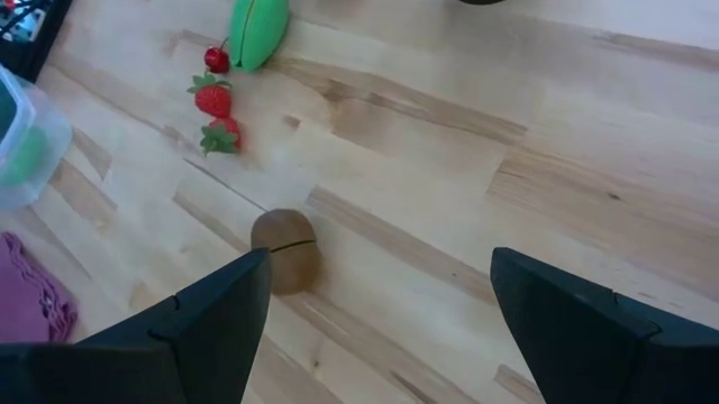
Q: fingertip offset to the red ball at (216,55) in gripper frame? Reply in plain English.
154 mm to the left, 63 mm up and 297 mm forward in the hand's frame.
Determine the left-right offset of the kiwi-like ball at (283,231) from the fingertips. Reply in plain English.
My estimate is 65 mm to the left.
For alignment with the strawberry at (210,90), what lateral step should the arm take? Reply in plain English.
Should be 153 mm to the left.
Checking: how far is the kiwi-like ball at (283,231) from my camera right now? Reply in plain English.
Maybe 264 mm.
Along the gripper's forward direction, how far do the fingertips have left to the strawberry at (210,90)? Reply in plain English.
268 mm ahead.
How should the TCP move vertically in its camera image, up or down, to point straight at the strawberry at (210,90)? Reply in plain English.
Go up.
